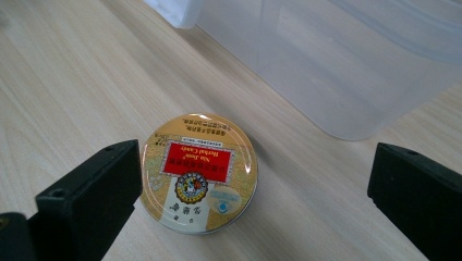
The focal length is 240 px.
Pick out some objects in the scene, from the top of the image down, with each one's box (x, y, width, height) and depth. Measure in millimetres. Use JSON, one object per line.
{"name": "clear plastic container", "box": [198, 0, 264, 140], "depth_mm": 187}
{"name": "round gold candy tin", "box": [141, 114, 116, 120], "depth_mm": 135}

